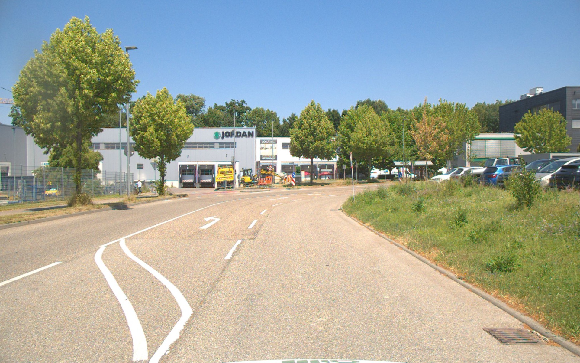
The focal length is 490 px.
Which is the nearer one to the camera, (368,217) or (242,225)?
(242,225)

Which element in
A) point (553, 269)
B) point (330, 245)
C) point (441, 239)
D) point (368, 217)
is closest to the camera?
point (553, 269)

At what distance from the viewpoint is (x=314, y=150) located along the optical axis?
6227cm

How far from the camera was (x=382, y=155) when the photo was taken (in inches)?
2563

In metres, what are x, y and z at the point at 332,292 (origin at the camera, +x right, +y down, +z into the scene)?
(0.52, 1.48, 6.70)

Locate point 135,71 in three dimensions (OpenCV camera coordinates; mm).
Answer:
(-6730, -4311, 20593)

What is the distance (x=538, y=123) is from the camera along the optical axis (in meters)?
61.2

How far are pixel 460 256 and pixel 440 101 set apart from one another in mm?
51251

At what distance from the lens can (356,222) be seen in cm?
1751

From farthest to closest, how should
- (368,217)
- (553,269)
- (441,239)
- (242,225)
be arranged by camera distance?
(368,217) > (242,225) > (441,239) > (553,269)

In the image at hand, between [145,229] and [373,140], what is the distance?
49.9m

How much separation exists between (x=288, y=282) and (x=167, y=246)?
4.58 m

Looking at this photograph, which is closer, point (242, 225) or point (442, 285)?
point (442, 285)

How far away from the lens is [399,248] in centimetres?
1096

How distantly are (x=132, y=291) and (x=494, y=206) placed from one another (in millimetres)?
11744

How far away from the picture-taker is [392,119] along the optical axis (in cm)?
7452

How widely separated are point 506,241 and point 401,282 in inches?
119

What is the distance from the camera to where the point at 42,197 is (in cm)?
2907

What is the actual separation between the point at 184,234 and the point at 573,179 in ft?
43.9

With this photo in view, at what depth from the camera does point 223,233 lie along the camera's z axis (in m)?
13.5

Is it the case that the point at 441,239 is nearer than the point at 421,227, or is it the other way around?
the point at 441,239

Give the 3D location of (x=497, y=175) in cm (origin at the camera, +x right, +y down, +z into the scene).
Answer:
(1063, -16, 2558)

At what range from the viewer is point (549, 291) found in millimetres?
5991
